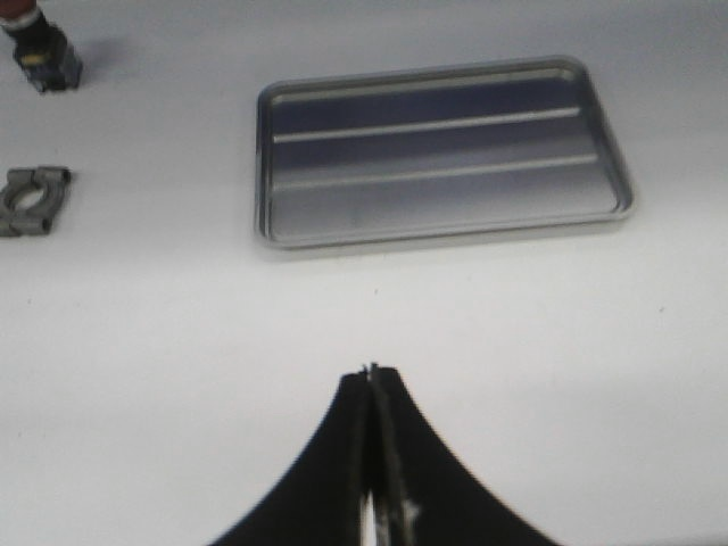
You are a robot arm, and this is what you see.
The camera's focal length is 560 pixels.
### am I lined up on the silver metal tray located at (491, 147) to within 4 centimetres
No.

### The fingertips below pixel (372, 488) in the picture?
No.

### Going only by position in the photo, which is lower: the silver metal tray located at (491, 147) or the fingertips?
The fingertips.

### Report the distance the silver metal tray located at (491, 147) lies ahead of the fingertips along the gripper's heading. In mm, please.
283 millimetres.

